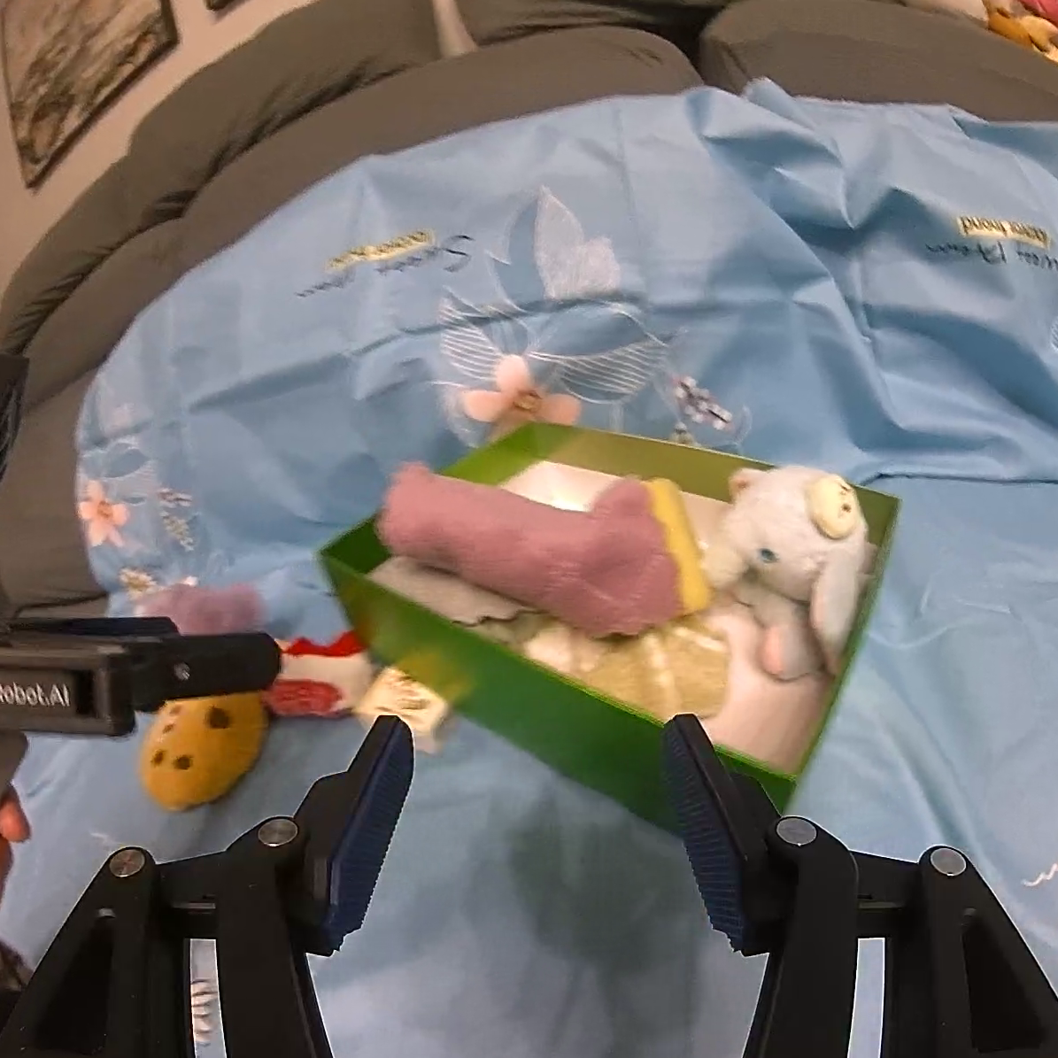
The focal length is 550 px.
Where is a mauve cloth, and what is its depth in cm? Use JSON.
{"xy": [599, 567], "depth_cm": 22.2}
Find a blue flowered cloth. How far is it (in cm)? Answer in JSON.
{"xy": [413, 320], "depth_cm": 38.8}
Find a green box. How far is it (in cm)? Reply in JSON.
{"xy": [605, 744], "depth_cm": 19.7}
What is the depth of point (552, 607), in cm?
23.2
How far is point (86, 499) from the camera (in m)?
0.527
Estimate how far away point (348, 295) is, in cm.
39.7
